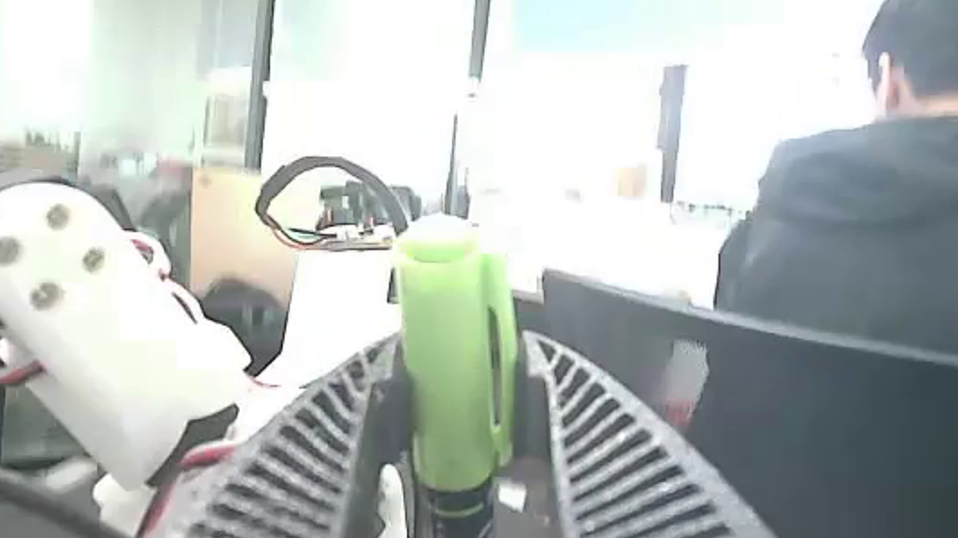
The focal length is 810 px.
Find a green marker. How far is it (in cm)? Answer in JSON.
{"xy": [460, 333], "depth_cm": 12.0}
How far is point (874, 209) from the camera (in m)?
0.806
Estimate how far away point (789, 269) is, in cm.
84.5
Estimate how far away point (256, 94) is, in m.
2.778
